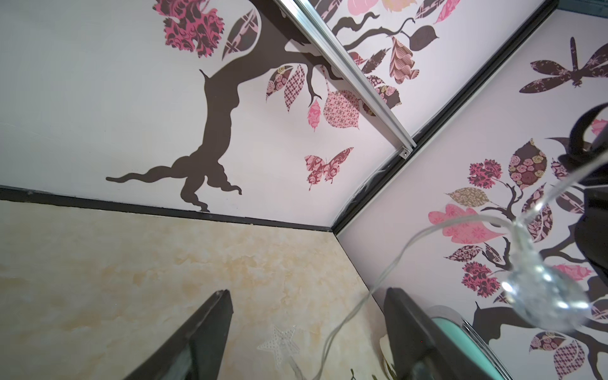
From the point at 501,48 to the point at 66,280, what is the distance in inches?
44.19

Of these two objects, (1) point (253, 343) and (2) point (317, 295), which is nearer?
(1) point (253, 343)

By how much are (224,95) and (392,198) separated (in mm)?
672

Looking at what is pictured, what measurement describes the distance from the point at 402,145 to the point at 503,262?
0.421 meters

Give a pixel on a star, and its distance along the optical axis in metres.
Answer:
(279,342), 0.385 metres

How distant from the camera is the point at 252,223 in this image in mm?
597

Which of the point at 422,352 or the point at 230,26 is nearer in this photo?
the point at 422,352

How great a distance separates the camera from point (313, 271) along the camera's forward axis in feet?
1.965

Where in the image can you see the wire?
(342, 326)

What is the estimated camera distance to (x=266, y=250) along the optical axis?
1.745 ft

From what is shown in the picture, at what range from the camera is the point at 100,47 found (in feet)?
0.872

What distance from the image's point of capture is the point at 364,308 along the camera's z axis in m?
0.639

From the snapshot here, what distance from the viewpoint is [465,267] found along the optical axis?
63.2cm

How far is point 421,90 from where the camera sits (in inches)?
24.69

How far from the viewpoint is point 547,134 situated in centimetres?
58.2

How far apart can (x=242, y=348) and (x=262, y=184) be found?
33.8 cm

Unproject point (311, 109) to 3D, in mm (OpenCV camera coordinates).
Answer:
(12, -159, 496)

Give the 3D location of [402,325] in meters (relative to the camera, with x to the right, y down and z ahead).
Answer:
(0.034, 0.047, 0.074)

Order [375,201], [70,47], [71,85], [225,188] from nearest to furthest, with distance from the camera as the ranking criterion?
[70,47], [71,85], [225,188], [375,201]
